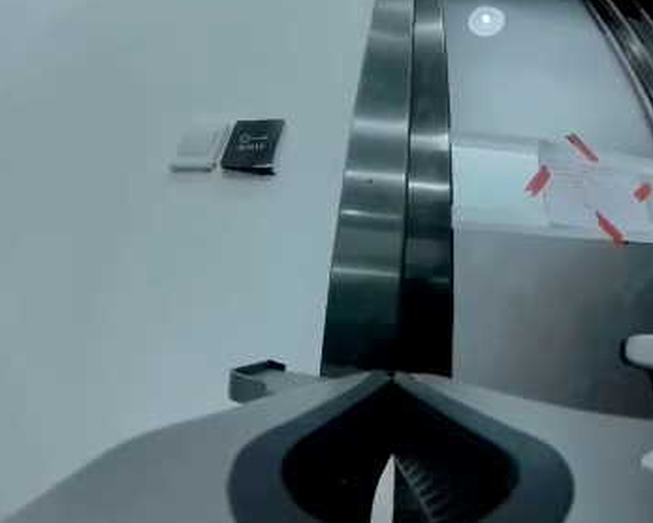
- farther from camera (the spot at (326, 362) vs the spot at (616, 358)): the spot at (616, 358)
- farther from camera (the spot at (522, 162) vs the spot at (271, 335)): the spot at (522, 162)
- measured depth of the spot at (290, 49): 45.7 centimeters
